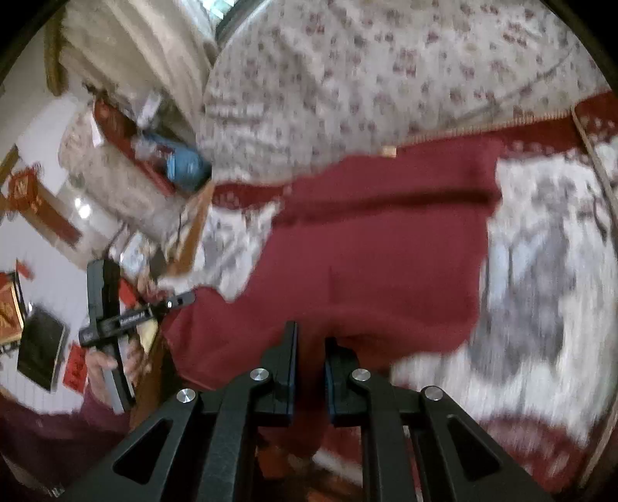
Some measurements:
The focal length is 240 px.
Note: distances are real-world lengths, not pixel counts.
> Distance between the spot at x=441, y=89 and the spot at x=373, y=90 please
I'd say 14.3 cm.
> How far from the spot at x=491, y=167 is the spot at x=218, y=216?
About 70.4 cm apart.
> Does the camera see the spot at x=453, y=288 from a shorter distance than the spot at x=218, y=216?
yep
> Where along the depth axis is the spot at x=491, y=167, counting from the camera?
The spot at x=491, y=167 sits about 17.7 cm away.
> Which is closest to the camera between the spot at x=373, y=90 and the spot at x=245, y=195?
I'd say the spot at x=373, y=90.
